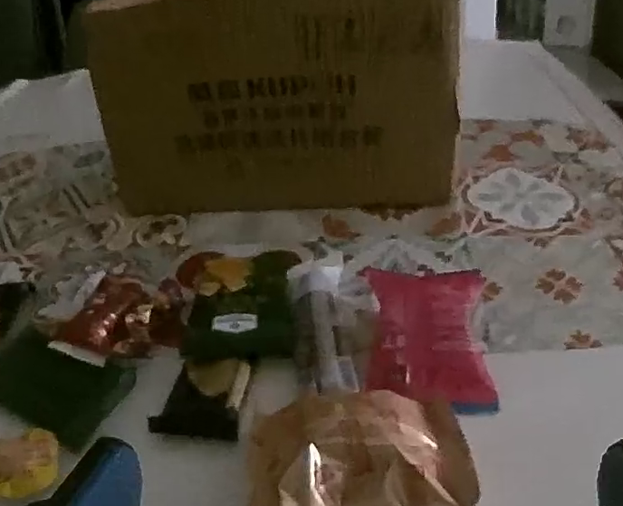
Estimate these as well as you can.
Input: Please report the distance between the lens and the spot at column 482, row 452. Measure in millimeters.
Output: I'd say 210 mm.
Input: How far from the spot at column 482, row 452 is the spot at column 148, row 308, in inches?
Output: It's about 6.8 in.
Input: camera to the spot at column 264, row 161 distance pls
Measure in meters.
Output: 0.351 m, roughly.
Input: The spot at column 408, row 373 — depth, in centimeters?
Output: 23.0 cm or so.
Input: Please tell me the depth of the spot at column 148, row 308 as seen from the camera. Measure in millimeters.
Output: Close to 274 mm.
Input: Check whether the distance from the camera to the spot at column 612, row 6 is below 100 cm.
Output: nope
